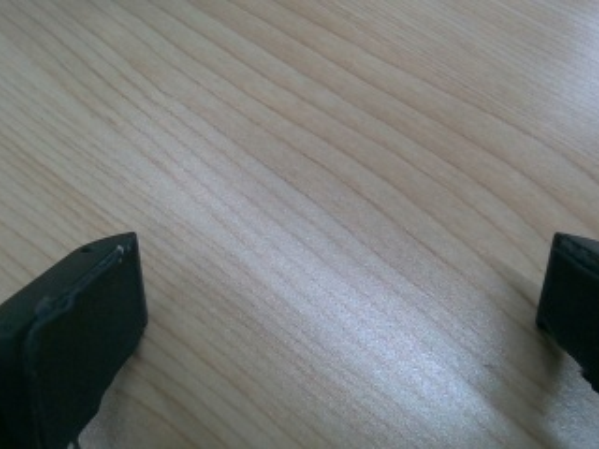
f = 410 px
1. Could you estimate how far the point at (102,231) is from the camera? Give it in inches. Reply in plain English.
4.3in or so.
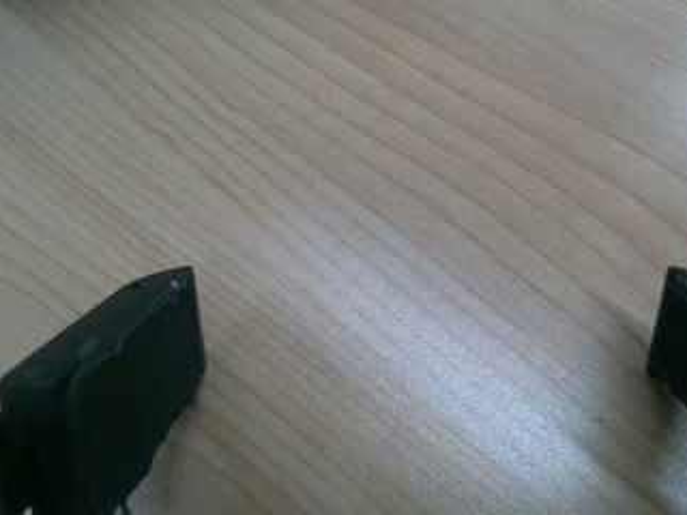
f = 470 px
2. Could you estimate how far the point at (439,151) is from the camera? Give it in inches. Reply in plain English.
4.8in or so.
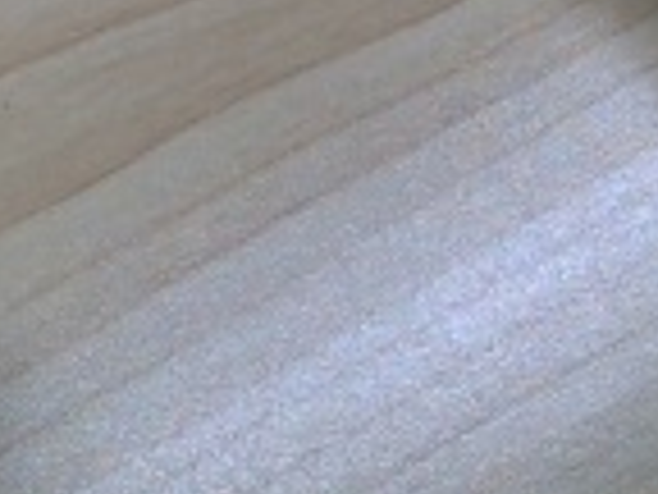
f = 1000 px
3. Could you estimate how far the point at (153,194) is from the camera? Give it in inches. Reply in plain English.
4.4in or so.
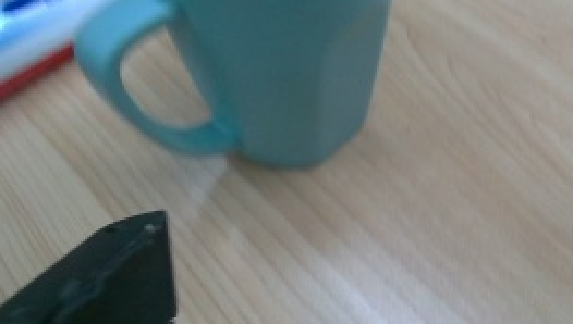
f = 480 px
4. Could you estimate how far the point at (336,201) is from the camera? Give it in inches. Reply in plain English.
8.1in or so.
